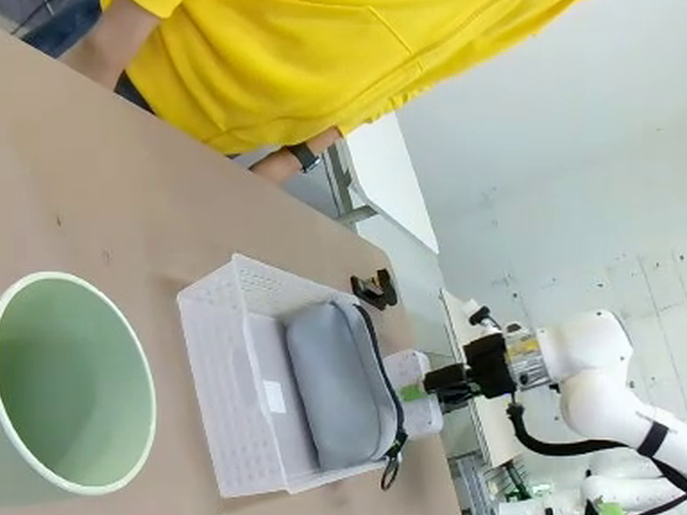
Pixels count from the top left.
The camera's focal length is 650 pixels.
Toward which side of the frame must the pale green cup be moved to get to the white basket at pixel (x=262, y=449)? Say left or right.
right
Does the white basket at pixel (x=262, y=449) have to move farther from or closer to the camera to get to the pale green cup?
closer
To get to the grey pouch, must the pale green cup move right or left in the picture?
right
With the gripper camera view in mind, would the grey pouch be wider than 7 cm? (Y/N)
Y
